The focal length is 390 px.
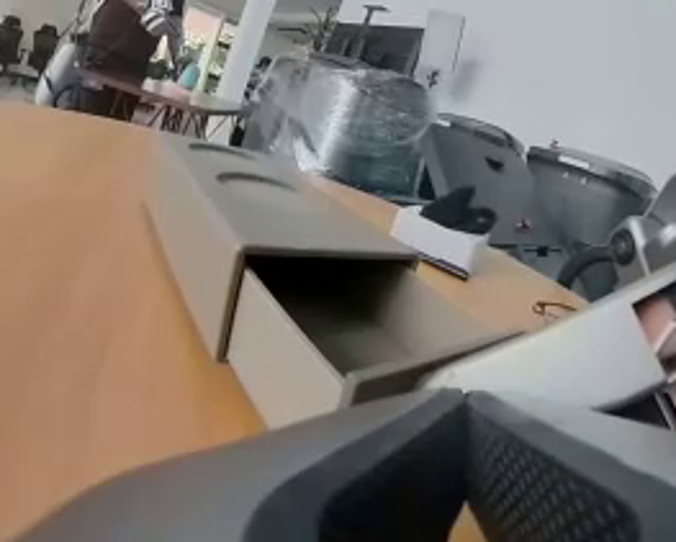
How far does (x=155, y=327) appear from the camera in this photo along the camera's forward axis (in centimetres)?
24.9

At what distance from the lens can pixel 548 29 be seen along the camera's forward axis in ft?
7.251

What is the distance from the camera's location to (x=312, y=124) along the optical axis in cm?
139.9

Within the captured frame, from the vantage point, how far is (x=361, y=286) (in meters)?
0.311

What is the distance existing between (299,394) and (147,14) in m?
2.137

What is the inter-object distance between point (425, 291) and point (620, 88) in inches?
104.67

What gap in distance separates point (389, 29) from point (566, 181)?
95.17 inches

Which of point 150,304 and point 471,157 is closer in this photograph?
point 150,304

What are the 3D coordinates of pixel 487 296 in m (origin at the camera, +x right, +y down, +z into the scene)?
(0.182, 0.037, 0.461)

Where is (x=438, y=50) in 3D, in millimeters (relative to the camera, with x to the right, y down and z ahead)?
(683, -1660, 2534)

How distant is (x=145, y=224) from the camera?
14.82 inches

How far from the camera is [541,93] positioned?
2.331 m

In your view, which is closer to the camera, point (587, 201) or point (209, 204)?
point (209, 204)

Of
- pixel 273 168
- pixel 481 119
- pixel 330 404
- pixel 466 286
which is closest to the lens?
pixel 330 404

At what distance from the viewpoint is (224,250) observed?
21.1 centimetres

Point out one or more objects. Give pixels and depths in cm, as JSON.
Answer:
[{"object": "open drawer", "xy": [294, 327], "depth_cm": 16.9}]

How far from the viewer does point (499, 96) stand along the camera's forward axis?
260.2 centimetres

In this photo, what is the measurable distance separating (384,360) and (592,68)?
2.804 metres
